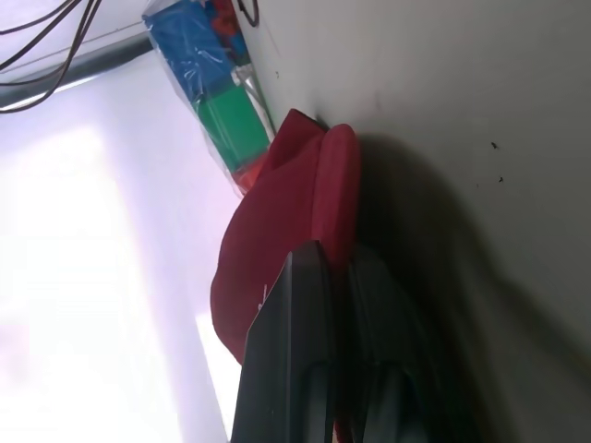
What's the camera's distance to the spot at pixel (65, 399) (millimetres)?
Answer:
690 mm
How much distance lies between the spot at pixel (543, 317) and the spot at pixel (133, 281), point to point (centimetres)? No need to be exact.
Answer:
73 cm
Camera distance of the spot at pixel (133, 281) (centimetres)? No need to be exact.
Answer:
69 cm
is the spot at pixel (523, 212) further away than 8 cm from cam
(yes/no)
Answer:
No
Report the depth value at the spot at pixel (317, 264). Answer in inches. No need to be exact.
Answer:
3 in
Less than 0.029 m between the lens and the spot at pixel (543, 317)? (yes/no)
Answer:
No
